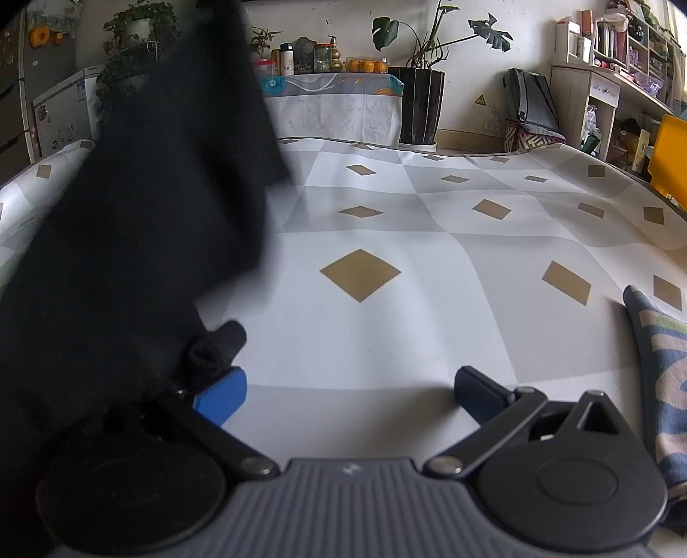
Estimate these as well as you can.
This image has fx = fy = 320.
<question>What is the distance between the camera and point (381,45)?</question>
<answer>around 116.1 cm</answer>
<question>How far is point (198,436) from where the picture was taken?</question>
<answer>around 6.3 cm</answer>
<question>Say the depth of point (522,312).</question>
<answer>around 19.5 cm</answer>
